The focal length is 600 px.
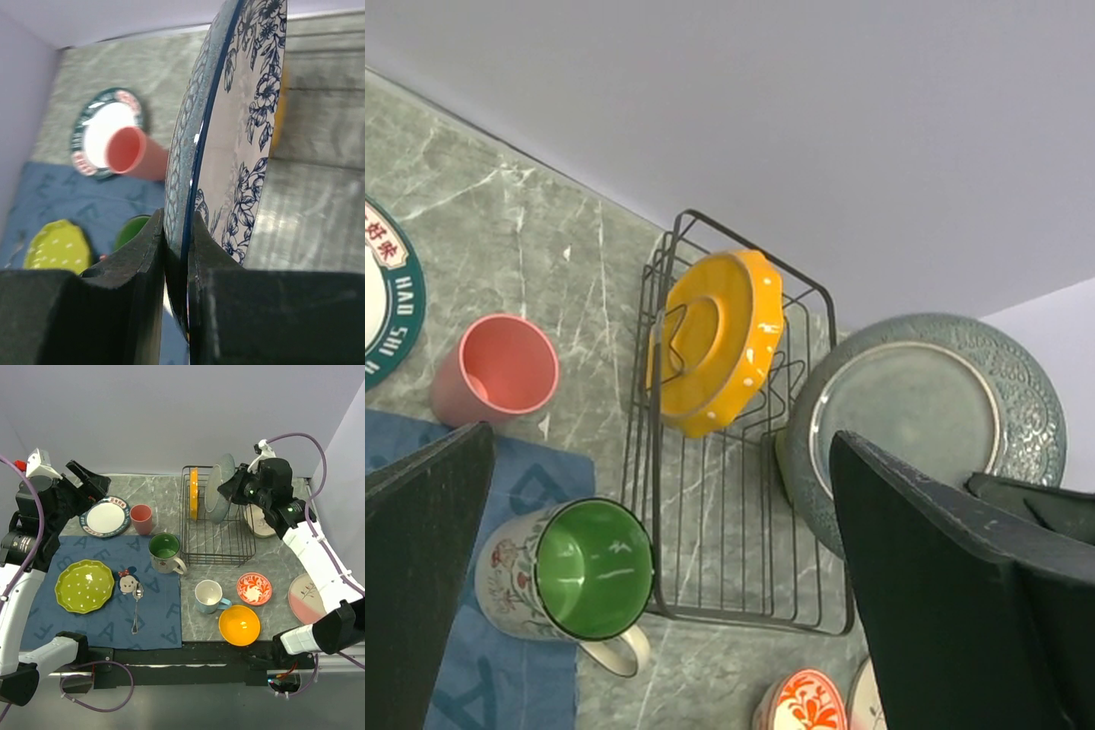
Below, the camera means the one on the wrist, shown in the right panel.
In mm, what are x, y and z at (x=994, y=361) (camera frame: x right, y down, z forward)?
(191, -3, 443)

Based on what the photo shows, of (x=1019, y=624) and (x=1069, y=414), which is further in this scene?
(x=1069, y=414)

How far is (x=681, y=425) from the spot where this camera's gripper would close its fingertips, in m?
0.417

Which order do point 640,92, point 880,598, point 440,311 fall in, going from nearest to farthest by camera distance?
1. point 880,598
2. point 440,311
3. point 640,92

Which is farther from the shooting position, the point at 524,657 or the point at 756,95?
the point at 756,95

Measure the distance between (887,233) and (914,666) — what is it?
29.35 inches

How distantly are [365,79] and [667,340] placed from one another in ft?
1.234

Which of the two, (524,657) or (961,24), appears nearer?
(524,657)

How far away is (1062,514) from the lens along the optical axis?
0.393m

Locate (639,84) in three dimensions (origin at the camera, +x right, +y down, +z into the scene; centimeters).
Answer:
(-8.8, -27.1, 57.0)

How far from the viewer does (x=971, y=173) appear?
26.98 inches

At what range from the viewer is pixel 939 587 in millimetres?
87

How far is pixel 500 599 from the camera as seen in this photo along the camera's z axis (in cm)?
42.9

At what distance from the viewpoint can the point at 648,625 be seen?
56.5cm

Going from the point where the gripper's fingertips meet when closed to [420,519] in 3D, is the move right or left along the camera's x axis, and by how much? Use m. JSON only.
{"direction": "left", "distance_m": 0.039}

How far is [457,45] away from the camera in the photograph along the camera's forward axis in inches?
20.73

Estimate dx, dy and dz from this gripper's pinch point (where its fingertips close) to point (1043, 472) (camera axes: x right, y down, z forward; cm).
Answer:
(22.7, 5.4, 26.6)

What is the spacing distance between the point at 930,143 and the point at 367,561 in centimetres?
67.3

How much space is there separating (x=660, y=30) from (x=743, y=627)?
599 millimetres

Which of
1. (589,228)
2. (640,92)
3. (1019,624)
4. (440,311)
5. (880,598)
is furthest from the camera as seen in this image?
(589,228)

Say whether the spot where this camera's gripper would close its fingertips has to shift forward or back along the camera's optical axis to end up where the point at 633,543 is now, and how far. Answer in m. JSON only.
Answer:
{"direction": "forward", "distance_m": 0.321}

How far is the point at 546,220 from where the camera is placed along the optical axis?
63.0 cm

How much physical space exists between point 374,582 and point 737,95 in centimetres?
58.3

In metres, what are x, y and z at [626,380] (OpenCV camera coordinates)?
(-0.113, 0.017, 0.640)

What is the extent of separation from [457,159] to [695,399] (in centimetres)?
33.9

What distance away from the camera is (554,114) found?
1.982ft

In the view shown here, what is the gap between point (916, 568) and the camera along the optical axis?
9.5cm
